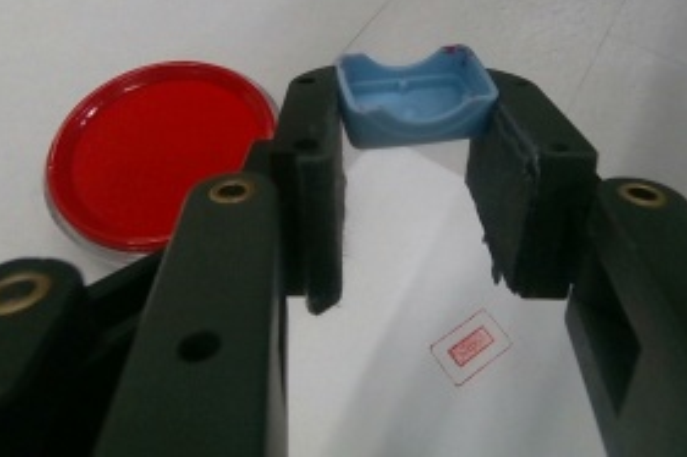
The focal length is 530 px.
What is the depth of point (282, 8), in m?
0.239
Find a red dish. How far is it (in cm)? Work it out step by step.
Position in the image: (160, 152)
Edge pixels: (70, 226), (223, 69)
Size in pixels = √((223 − 70)² + (226 − 69)²) = 219 px
Actual size ≈ 7.4 cm
Distance from the camera = focal length × actual size / size in pixels = 530 × 7.4 / 219 = 17.9 cm
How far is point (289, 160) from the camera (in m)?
0.079
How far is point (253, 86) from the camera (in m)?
0.192
